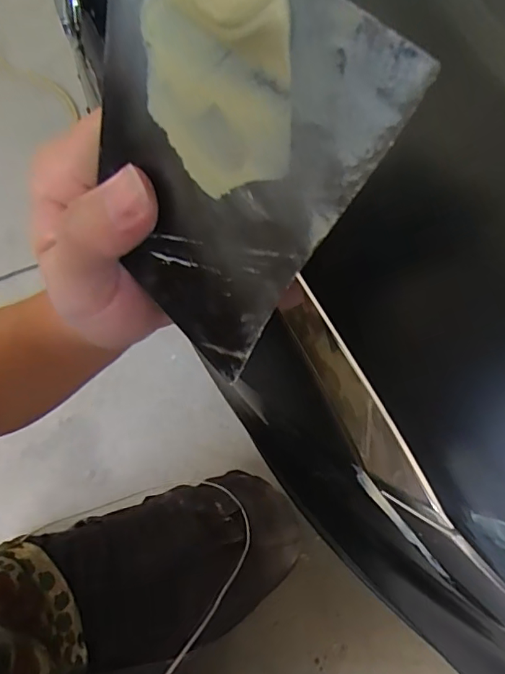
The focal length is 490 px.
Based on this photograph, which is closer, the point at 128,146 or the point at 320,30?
the point at 320,30

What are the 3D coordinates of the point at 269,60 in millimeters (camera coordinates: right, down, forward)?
(4, -58, 105)

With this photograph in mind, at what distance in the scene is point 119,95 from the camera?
0.136m

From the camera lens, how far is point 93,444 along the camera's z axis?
0.864 meters

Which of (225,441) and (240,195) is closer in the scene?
(240,195)

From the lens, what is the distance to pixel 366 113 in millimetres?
102

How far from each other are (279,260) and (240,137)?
3.4cm

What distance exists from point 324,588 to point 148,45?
0.802m

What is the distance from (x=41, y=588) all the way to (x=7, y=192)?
2.833 ft

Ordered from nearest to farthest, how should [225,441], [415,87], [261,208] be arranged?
[415,87] < [261,208] < [225,441]

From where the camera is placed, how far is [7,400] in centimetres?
34.2

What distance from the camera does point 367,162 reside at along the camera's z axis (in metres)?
0.108

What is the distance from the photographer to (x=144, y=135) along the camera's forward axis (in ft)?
0.461

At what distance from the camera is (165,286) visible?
0.178 meters

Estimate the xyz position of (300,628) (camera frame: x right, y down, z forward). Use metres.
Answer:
(0.074, 0.446, 0.747)

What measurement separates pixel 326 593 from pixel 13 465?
1.868 feet

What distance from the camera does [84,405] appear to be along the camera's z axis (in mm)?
908

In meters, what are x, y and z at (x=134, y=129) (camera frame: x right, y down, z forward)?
(-0.033, -0.058, 0.141)

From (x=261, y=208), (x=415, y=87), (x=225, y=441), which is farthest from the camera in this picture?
(x=225, y=441)

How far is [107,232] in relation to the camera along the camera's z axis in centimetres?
15.4

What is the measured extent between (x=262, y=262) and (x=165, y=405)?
0.758 meters

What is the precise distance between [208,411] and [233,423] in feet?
0.170

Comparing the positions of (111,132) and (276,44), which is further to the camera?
(111,132)
